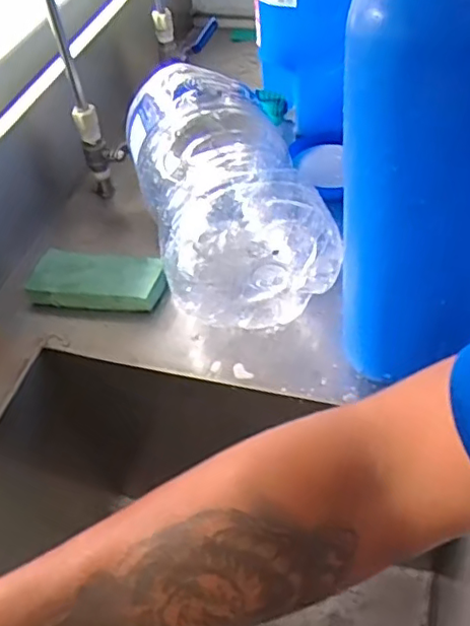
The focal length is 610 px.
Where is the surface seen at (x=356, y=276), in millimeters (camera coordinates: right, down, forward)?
(100, -30, 498)

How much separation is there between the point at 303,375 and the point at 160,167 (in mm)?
260

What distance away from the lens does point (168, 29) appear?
35.17 inches

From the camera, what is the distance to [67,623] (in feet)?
0.951

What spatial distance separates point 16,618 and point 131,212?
2.011ft

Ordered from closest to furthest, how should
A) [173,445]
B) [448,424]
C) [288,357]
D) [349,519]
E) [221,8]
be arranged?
[448,424]
[349,519]
[288,357]
[173,445]
[221,8]

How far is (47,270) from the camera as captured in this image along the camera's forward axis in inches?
27.76

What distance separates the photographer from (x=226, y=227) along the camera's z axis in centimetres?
52.6

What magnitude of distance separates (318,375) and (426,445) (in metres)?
0.346

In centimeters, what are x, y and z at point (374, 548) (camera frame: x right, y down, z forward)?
(6.5, 10.9, 29.1)

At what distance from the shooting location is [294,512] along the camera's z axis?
0.282 m

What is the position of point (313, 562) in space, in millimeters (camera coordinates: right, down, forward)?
(36, 113, 287)

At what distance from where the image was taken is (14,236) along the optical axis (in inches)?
33.60

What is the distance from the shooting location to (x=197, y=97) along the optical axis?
2.118 ft

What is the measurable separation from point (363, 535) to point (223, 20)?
3.450 ft

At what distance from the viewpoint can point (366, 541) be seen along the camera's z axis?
0.949 ft

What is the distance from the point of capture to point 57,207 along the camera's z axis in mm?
850

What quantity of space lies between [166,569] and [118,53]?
0.840 metres

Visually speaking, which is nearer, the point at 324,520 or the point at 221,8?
the point at 324,520

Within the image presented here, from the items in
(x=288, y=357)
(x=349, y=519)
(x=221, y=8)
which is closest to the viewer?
(x=349, y=519)

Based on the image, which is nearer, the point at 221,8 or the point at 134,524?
the point at 134,524

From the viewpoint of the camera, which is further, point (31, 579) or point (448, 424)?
point (31, 579)

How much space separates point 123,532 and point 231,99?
1.614 ft
